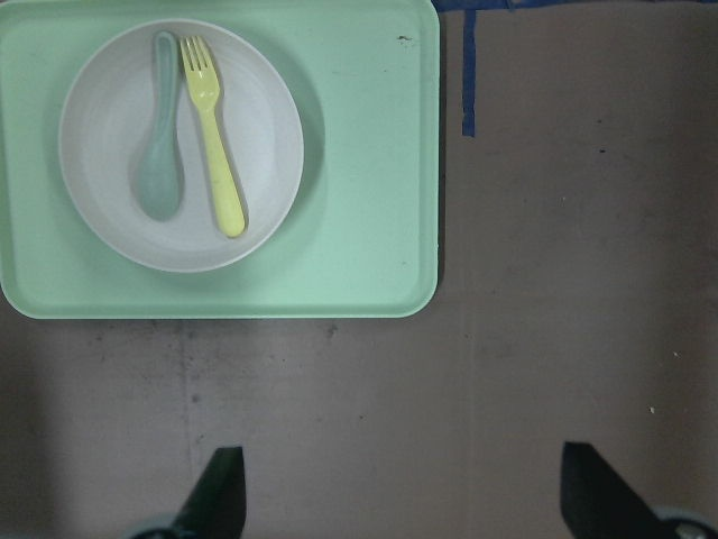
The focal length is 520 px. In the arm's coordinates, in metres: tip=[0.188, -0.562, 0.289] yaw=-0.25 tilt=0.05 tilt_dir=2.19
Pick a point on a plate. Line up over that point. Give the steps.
Plate: pixel (268, 134)
Where the gripper would land: (390, 316)
Gap right in the picture: about -0.097 m
Gap up in the picture: about 0.153 m
Picture right, in the arm's axes = (cos(yaw), sin(yaw)) = (cos(-0.25), sin(-0.25)) = (0.969, -0.247)
Picture up, in the arm's axes = (-sin(yaw), cos(yaw)) = (0.247, 0.969)
Move = gap right * picture right + gap up * picture up = -0.097 * (0.969, -0.247) + 0.153 * (0.247, 0.969) = (-0.056, 0.172) m
Goal = tip + move = (0.188, -0.562) + (-0.056, 0.172) = (0.132, -0.390) m
Length of the move = sqrt((-0.056)^2 + 0.172^2) = 0.181 m
Lined up before the move (within 0.02 m)? 0.181 >= 0.02, so no
